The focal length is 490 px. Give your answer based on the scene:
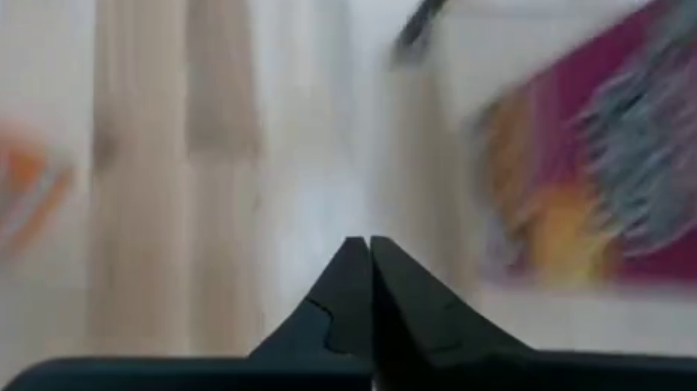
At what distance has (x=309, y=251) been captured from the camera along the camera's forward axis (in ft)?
0.752

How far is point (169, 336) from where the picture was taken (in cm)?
20.8

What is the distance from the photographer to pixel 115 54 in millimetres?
214

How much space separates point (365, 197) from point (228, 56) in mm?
95

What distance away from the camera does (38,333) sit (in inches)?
7.65

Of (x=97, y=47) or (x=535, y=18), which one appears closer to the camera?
(x=97, y=47)

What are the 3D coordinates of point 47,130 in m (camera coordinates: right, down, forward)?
(-0.133, -0.029, 0.203)

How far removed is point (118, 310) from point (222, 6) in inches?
5.88

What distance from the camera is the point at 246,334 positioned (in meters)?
0.218

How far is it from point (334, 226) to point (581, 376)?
0.655 feet

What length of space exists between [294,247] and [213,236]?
0.124 feet

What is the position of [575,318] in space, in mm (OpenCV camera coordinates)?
(104, 56, 234)

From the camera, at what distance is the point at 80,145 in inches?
8.12

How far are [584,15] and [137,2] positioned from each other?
0.242 metres

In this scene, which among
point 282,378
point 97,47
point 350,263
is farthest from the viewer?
point 97,47

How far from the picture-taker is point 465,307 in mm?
73

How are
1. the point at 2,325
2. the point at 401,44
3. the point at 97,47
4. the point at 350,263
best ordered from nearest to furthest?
the point at 350,263, the point at 2,325, the point at 97,47, the point at 401,44

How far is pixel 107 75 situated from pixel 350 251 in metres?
0.173

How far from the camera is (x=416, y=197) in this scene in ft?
0.806

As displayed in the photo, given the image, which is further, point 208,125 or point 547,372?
point 208,125

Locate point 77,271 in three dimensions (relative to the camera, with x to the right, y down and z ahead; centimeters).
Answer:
(-11.7, 3.3, 20.1)

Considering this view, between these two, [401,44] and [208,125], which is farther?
[401,44]

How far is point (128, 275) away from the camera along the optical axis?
0.206 meters
